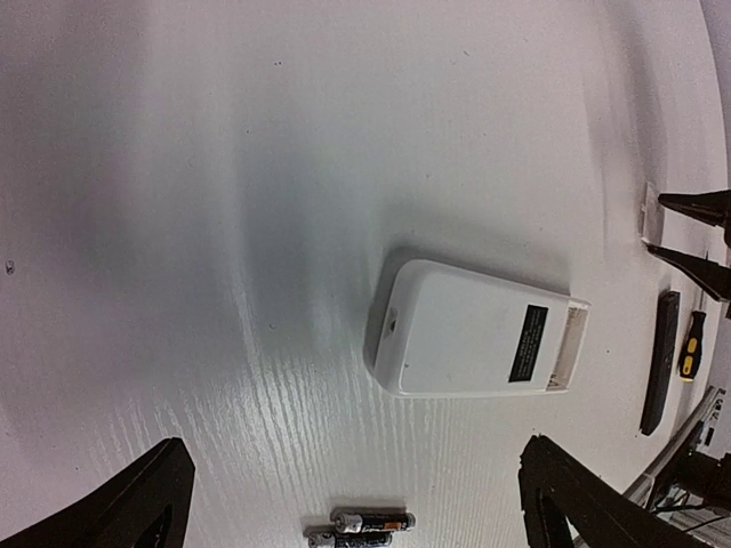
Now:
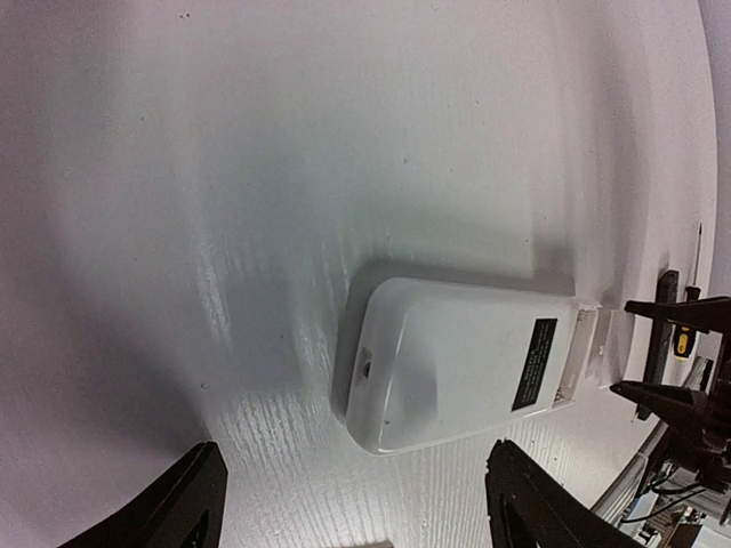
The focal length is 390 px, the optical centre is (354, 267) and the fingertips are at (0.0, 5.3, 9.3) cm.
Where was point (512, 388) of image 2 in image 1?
[508, 361]
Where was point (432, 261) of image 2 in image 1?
[449, 253]
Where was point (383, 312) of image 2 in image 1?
[406, 282]
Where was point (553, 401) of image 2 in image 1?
[547, 385]
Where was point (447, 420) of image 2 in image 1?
[453, 376]
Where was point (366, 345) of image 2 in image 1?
[393, 307]
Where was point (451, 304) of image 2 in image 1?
[458, 280]
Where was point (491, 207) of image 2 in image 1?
[496, 215]
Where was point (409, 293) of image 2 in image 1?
[426, 268]
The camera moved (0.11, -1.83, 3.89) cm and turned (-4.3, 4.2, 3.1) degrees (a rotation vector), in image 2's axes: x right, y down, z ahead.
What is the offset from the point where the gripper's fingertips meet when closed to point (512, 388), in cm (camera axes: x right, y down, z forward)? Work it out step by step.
In image 1: (508, 361)
Lens distortion: noticeable, but triangulation still works here
With the camera's turn undone = (508, 361) rotated by (4.3, -4.2, -3.1) degrees = (478, 321)
Parallax in y = 321 − 388 = -67 px
Pixels from centre = 321 − 267 = 54 px
Depth = (focal length × move down − pixels from centre × move ahead) / parallax = (390 × (-1.83) − 54 × 3.89) / (-67) = (-713.7 − 210.06) / (-67) = -923.76 / (-67) = 13.8 cm
Right of the camera ≈ 6.1 cm
Down from the camera ≈ 4.7 cm
Offset = (right, down, depth) − fingertips = (6.1, 4.7, 13.8) − (0.0, 5.3, 9.3) = (6.1, -0.6, 4.5) cm
Between the fingers? no
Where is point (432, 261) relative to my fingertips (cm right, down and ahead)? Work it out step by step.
In image 1: (449, 253)
Lens distortion: small
With the camera's turn undone = (449, 253) rotated by (4.3, -4.2, -3.1) degrees = (418, 220)
Parallax in y = 220 − 261 = -41 px
Pixels from centre = 220 − 267 = -47 px
Depth = (focal length × move down − pixels from centre × move ahead) / parallax = (390 × (-1.83) − (-47) × 3.89) / (-41) = (-713.7 − (-182.83)) / (-41) = -530.87 / (-41) = 12.9 cm
Right of the camera = (x − centre x) × depth / focal length = (432 − 354) × 12.9 / 390 = 2.6 cm
Down from the camera = (y − centre y) × depth / focal length = (261 − 267) × 12.9 / 390 = -0.2 cm
Offset = (right, down, depth) − fingertips = (2.6, -0.2, 12.9) − (0.0, 5.3, 9.3) = (2.6, -5.5, 3.6) cm
Between the fingers? no
